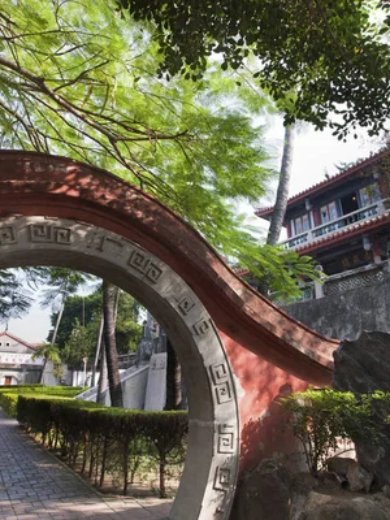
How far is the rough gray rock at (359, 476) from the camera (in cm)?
383.6
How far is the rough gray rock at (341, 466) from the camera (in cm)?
416.0
